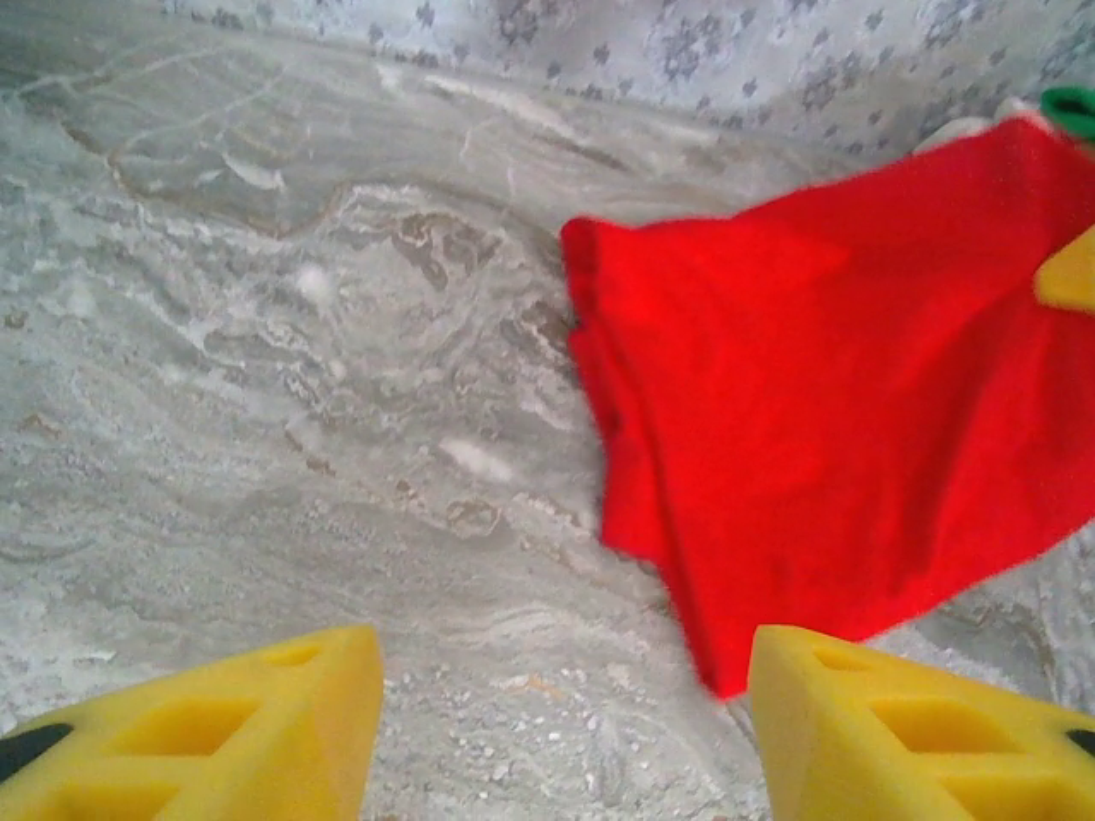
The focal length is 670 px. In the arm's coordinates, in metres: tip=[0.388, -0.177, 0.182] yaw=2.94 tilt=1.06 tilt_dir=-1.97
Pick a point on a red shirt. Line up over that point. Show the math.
Red shirt: at (856, 411)
Going straight down, the gripper lands at: (410, 767)
Gap right in the image ≈ 0.176 m
Gap up in the image ≈ 0.144 m
Image right, in the arm's axes = (cos(yaw), sin(yaw)) = (cos(2.94), sin(2.94)) = (-0.980, 0.200)
Image up, in the arm's axes = (-sin(yaw), cos(yaw)) = (-0.200, -0.980)
Move = gap right × image right + gap up × image up = 0.176 × (-0.980, 0.200) + 0.144 × (-0.200, -0.980) = (-0.201, -0.106) m
Goal = tip + move = (0.388, -0.177) + (-0.201, -0.106) = (0.187, -0.283) m
Length of the move = √((-0.201)² + (-0.106)²) = 0.227 m
Lined up already (within 0.02 m)? 0.227 ≥ 0.02, so no
